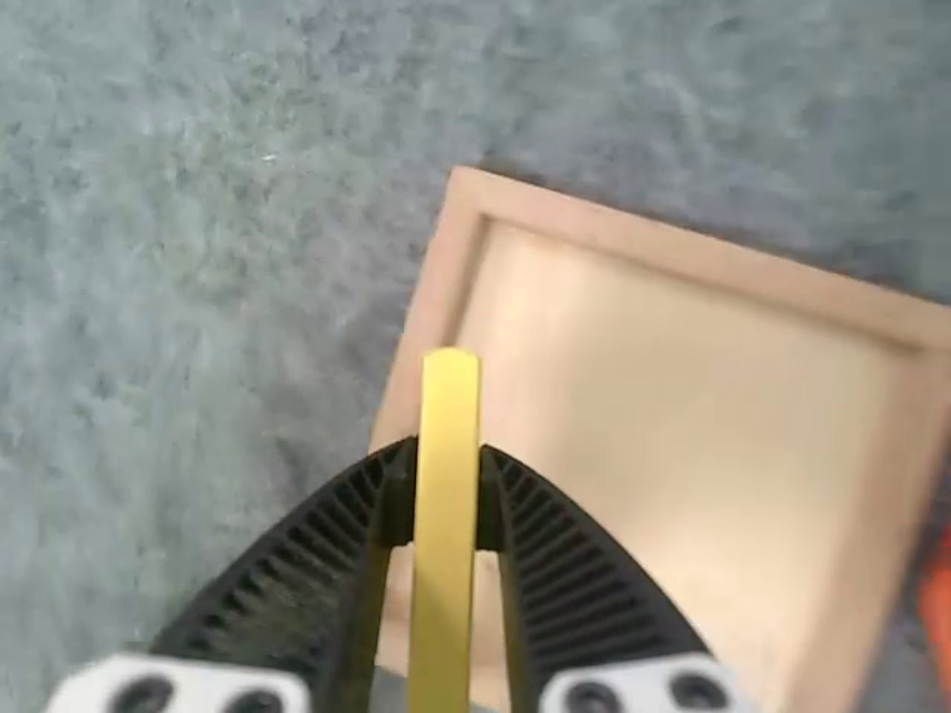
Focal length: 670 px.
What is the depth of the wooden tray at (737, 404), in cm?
15.9
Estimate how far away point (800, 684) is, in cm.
15.9
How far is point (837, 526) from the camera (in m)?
0.158
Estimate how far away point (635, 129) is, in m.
0.167
